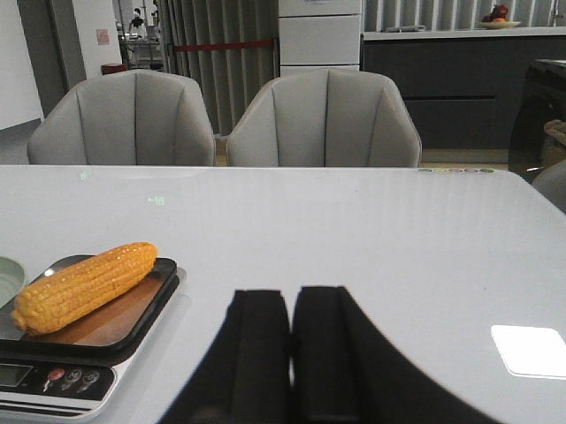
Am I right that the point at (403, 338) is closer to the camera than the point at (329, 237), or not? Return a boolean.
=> true
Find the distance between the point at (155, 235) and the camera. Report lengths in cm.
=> 61.6
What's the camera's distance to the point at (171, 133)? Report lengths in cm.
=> 117.4
